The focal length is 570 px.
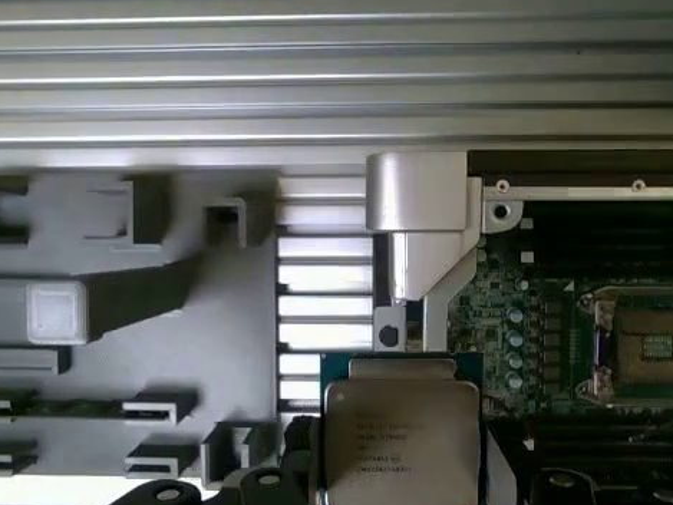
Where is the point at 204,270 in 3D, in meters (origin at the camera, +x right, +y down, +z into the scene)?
(-0.087, 0.012, 0.379)

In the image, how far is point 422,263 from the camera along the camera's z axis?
211 mm

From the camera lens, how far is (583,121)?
373 millimetres

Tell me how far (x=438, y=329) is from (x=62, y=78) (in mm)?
318

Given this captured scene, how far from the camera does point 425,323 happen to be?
0.735ft

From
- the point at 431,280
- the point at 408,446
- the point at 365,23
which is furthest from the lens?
the point at 365,23

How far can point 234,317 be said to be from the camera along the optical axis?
0.378 metres

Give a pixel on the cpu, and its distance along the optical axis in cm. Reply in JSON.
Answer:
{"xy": [398, 449], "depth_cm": 13.7}

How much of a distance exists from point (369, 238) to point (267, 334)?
0.093 meters

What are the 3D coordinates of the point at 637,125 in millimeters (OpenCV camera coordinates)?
(202, -85, 370)

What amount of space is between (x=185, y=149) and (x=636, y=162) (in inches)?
11.01

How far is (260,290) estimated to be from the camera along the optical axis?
1.238ft

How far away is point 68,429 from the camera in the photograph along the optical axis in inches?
15.19

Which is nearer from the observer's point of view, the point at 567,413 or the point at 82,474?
the point at 567,413

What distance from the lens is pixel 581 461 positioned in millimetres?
347

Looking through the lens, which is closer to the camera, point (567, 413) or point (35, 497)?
point (567, 413)

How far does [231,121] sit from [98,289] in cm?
16.7

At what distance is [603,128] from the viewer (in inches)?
14.63
